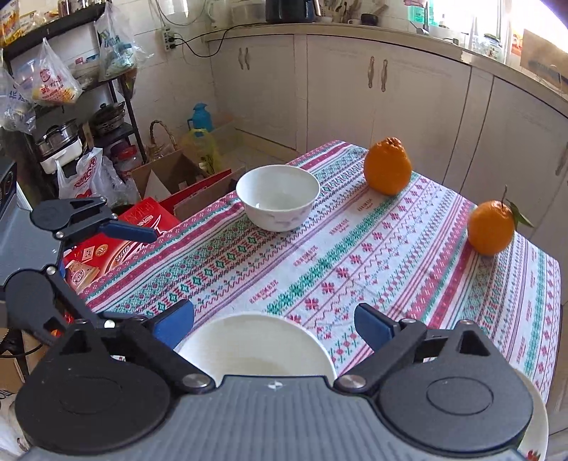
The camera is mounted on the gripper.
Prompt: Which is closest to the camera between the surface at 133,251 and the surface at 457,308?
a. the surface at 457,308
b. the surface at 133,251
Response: a. the surface at 457,308

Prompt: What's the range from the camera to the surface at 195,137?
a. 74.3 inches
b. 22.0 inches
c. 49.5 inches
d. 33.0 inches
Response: c. 49.5 inches

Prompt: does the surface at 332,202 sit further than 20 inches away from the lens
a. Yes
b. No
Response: b. No

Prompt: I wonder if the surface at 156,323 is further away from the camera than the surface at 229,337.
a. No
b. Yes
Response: a. No

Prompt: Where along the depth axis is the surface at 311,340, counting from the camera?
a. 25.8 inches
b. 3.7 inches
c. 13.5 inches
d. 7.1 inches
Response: d. 7.1 inches

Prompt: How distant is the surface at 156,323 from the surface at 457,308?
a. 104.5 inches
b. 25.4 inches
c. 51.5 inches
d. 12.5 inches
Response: d. 12.5 inches

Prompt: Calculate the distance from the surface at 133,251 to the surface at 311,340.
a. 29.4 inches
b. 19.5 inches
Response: b. 19.5 inches

